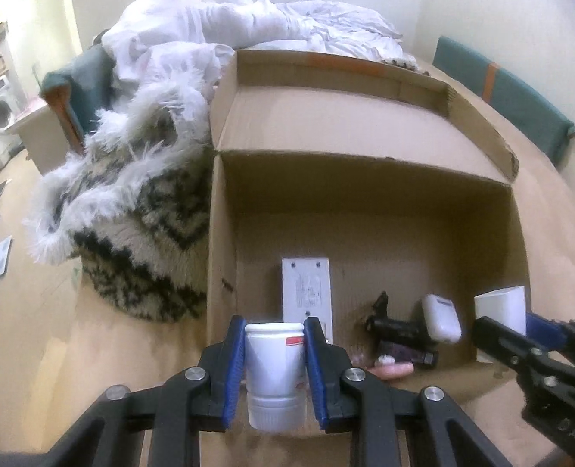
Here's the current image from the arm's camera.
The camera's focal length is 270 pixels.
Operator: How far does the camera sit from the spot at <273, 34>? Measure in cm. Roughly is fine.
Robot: Roughly 69 cm from the viewpoint.
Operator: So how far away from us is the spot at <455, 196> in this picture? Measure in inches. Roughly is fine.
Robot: Maybe 9 in.
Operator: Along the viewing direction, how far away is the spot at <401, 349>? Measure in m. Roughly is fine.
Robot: That's 0.23 m.
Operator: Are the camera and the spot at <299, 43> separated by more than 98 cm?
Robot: no
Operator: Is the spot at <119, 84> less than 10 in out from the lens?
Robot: no
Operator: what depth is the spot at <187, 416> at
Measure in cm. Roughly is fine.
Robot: Around 5 cm.
